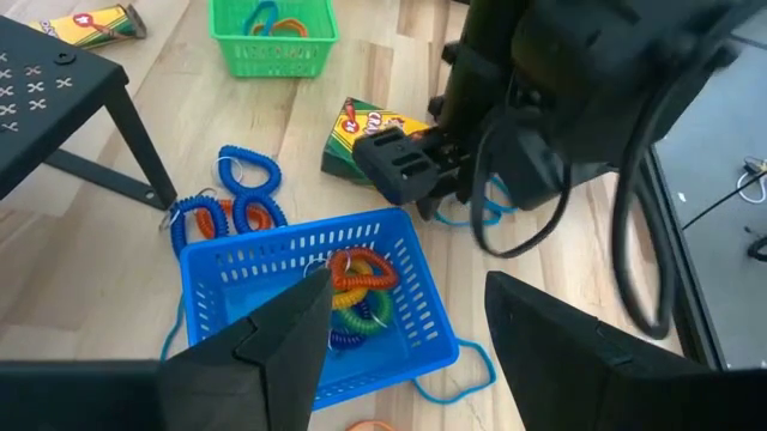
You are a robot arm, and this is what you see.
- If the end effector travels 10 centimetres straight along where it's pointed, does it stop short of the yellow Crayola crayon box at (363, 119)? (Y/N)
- Y
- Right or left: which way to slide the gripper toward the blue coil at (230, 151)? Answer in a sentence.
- With the gripper as reference, the blue coil at (230, 151) sits to the left.
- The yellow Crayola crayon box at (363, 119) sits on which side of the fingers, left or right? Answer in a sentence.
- In the photo, the yellow Crayola crayon box at (363, 119) is found to the left of the gripper.
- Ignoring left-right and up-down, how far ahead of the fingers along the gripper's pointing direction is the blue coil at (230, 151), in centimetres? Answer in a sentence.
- Depth-wise, along the approach, the blue coil at (230, 151) lies in front of the fingers by 23.4 centimetres.
